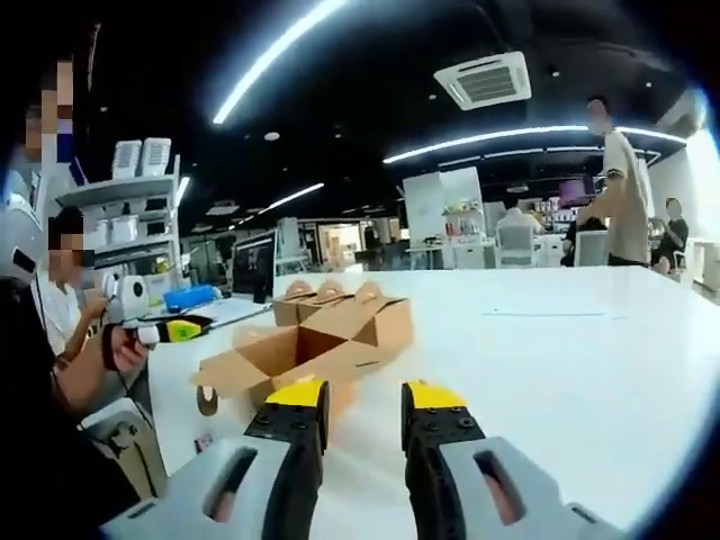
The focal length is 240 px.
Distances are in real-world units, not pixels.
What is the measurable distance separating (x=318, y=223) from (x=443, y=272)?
4525mm

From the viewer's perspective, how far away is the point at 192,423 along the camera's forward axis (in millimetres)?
185

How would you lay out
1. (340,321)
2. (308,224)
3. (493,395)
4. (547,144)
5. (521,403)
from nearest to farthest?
(521,403) < (493,395) < (340,321) < (547,144) < (308,224)

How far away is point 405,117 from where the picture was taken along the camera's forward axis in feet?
8.723

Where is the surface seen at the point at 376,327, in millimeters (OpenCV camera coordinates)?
(14, 75, 310)

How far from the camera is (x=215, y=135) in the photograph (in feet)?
7.577

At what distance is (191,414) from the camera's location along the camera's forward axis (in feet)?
0.662

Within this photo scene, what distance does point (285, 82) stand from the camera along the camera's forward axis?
5.706ft

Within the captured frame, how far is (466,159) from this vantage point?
4.166 metres

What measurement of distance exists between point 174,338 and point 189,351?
257mm

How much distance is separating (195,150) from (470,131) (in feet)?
13.510

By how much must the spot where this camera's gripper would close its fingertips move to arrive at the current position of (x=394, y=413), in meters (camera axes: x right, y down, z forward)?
(0.019, 0.095, 0.091)

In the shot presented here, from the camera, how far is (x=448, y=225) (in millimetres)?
3878

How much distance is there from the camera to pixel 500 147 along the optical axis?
11.651ft

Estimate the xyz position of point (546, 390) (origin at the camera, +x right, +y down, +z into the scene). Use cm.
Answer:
(20.3, 13.4, 18.4)

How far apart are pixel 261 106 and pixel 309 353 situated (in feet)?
9.494

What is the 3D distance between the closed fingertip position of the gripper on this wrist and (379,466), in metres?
0.109

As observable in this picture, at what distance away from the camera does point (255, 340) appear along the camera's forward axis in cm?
26.0

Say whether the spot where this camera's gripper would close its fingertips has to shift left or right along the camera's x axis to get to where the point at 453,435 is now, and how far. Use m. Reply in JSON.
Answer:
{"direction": "right", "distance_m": 0.018}

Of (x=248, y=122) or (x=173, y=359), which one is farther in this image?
(x=248, y=122)

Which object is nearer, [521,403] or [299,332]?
[521,403]

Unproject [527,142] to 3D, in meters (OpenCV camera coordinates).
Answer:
(2.967, -2.383, 3.121)

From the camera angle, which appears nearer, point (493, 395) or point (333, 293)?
point (493, 395)

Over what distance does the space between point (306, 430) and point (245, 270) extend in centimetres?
91.7

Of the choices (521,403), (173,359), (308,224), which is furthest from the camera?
(308,224)

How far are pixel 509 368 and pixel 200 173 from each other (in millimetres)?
4615

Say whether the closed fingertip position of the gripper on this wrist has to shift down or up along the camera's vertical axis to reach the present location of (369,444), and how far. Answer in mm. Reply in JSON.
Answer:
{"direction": "down", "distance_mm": 104}
